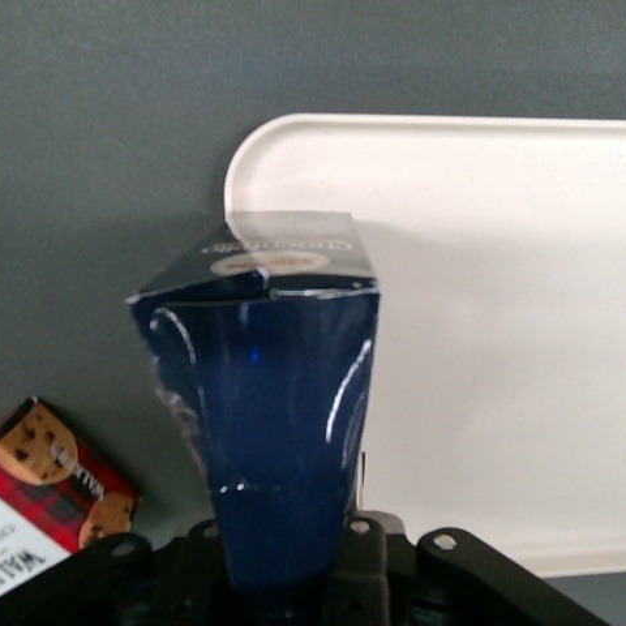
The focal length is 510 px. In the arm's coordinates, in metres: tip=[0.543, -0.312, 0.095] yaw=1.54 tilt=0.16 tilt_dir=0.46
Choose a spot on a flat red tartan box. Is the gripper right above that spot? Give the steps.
Flat red tartan box: pixel (8, 528)
Where the gripper would land: (290, 373)
Gap right in the picture ≈ -0.115 m
Gap up in the picture ≈ -0.041 m
Picture right, in the arm's axes = (cos(yaw), sin(yaw)) = (cos(1.54), sin(1.54)) = (0.031, 1.000)
Picture up, in the arm's axes = (-sin(yaw), cos(yaw)) = (-1.000, 0.031)
Move = gap right × picture right + gap up × picture up = -0.115 × (0.031, 1.000) + (-0.041) × (-1.000, 0.031) = (0.037, -0.116) m
New position = tip + move = (0.543, -0.312) + (0.037, -0.116) = (0.580, -0.428) m
Length of the move = √(0.037² + (-0.116)²) = 0.122 m
Lined up (within 0.02 m)? 0.122 ≥ 0.02, so no
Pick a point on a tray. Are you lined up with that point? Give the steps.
Tray: pixel (536, 327)
Where the gripper would land: (290, 373)
Gap right in the picture ≈ 0.122 m
Gap up in the picture ≈ 0.019 m
Picture right, in the arm's axes = (cos(yaw), sin(yaw)) = (cos(1.54), sin(1.54)) = (0.031, 1.000)
Picture up, in the arm's axes = (-sin(yaw), cos(yaw)) = (-1.000, 0.031)
Move = gap right × picture right + gap up × picture up = 0.122 × (0.031, 1.000) + 0.019 × (-1.000, 0.031) = (-0.015, 0.123) m
New position = tip + move = (0.543, -0.312) + (-0.015, 0.123) = (0.528, -0.189) m
Length of the move = √((-0.015)² + 0.123²) = 0.124 m
Lined up (within 0.02 m)? 0.124 ≥ 0.02, so no
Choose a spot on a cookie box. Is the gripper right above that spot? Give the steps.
Cookie box: pixel (269, 432)
Where the gripper would land: (290, 373)
Gap right in the picture ≈ -0.003 m
Gap up in the picture ≈ 0.057 m (measured parallel to the ground, though from here the point appears below the landing spot)
Picture right, in the arm's axes = (cos(yaw), sin(yaw)) = (cos(1.54), sin(1.54)) = (0.031, 1.000)
Picture up, in the arm's axes = (-sin(yaw), cos(yaw)) = (-1.000, 0.031)
Move = gap right × picture right + gap up × picture up = -0.003 × (0.031, 1.000) + 0.057 × (-1.000, 0.031) = (-0.057, -0.001) m
New position = tip + move = (0.543, -0.312) + (-0.057, -0.001) = (0.486, -0.313) m
Length of the move = √((-0.057)² + (-0.001)²) = 0.057 m
Lined up (within 0.02 m)? 0.057 ≥ 0.02, so no
